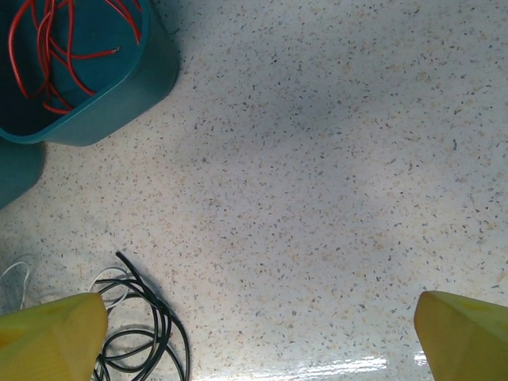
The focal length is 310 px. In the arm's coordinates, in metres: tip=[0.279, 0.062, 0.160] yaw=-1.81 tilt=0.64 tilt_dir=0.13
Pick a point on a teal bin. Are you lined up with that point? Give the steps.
Teal bin: pixel (112, 95)
Going straight down, the gripper lands at: (310, 264)
Error right in the image ≈ -0.133 m
Error up in the image ≈ 0.125 m
Image right, in the arm's axes = (cos(yaw), sin(yaw)) = (cos(-1.81), sin(-1.81)) = (-0.237, -0.972)
Image up, in the arm's axes = (-sin(yaw), cos(yaw)) = (0.972, -0.237)
Move = error right · image right + error up · image up = -0.133 · (-0.237, -0.972) + 0.125 · (0.972, -0.237) = (0.153, 0.100) m
Goal = tip + move = (0.279, 0.062) + (0.153, 0.100) = (0.432, 0.162) m
Distance to move = √(0.153² + 0.100²) = 0.183 m
Lined up (within 0.02 m)? 0.183 ≥ 0.02, so no
